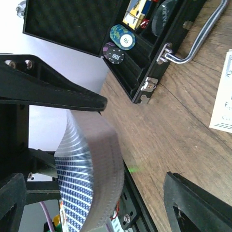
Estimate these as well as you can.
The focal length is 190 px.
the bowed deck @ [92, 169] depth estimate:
8cm
